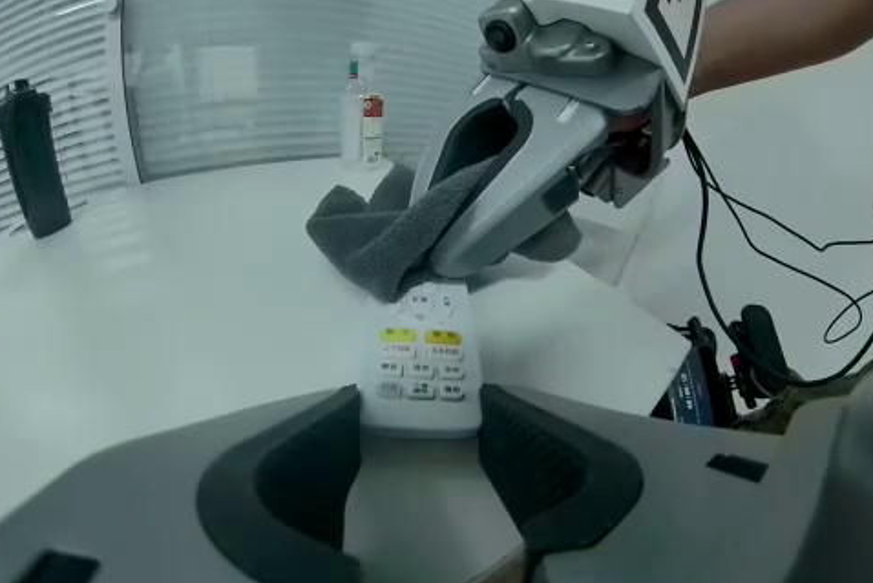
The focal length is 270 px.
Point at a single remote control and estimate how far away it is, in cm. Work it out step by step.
Location: (422, 360)
Endpoints: (371, 355), (478, 360)
Size in the image = sqrt((478 - 371)^2 + (360 - 355)^2) = 107 px
Actual size ≈ 4.3 cm
Distance = focal length * actual size / size in the image = 270 * 4.3 / 107 = 10.9 cm
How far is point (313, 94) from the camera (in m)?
0.466
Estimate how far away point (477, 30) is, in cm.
53.9
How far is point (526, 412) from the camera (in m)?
0.071
